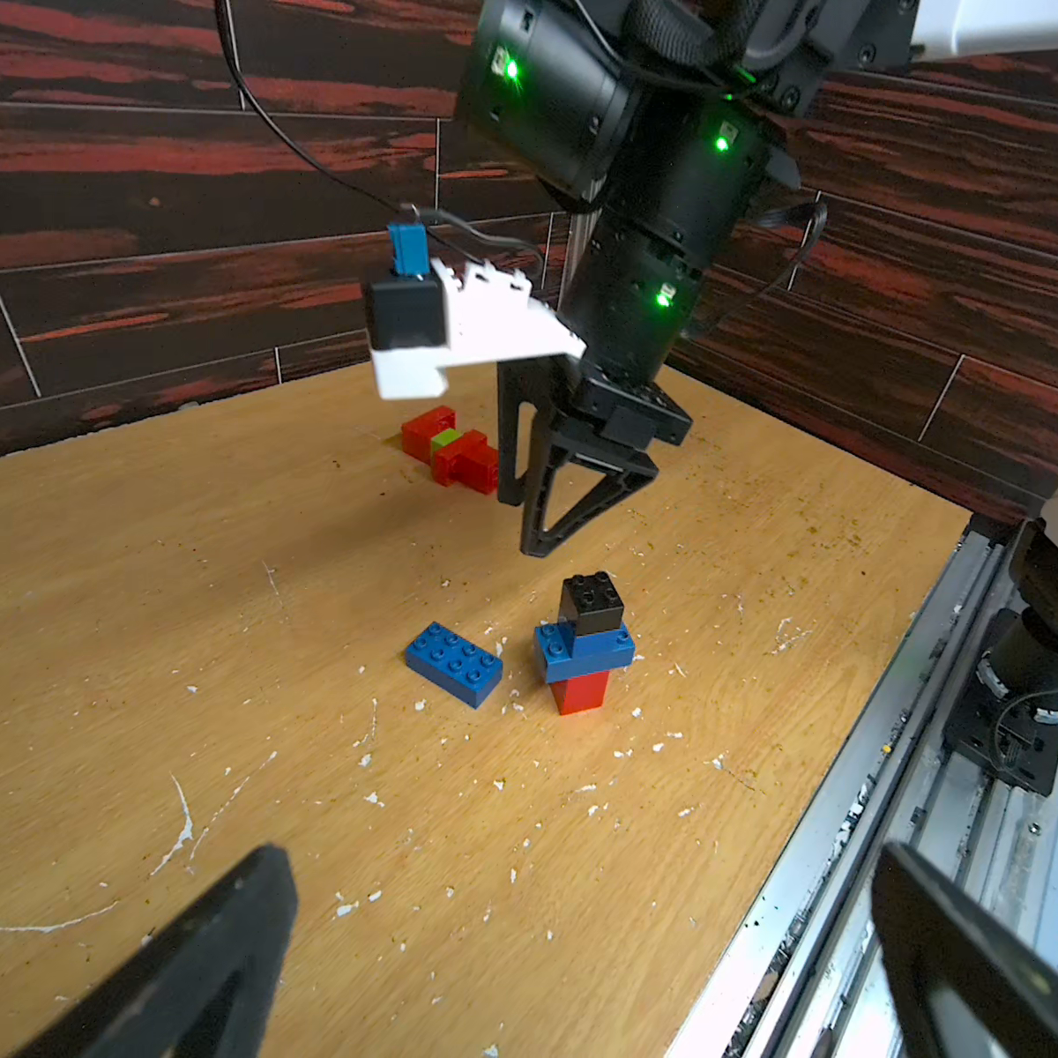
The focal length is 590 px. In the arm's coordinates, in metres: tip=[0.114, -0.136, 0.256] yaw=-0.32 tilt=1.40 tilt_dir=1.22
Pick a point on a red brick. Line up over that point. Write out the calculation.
Red brick: at (580, 693)
Going straight down, the gripper lands: below the picture
Gap right in the picture ≈ 0.040 m
Gap up in the picture ≈ 0.221 m
Picture right, in the arm's axes = (cos(yaw), sin(yaw)) = (cos(-0.32), sin(-0.32)) = (0.949, -0.315)
Picture up, in the arm's axes = (-sin(yaw), cos(yaw)) = (0.315, 0.949)
Move = gap right · picture right + gap up · picture up = 0.040 · (0.949, -0.315) + 0.221 · (0.315, 0.949) = (0.108, 0.197) m
Target = tip + move = (0.114, -0.136) + (0.108, 0.197) = (0.222, 0.061) m
Distance to move = √(0.108² + 0.197²) = 0.225 m
Lined up already (within 0.02 m)? 0.225 ≥ 0.02, so no
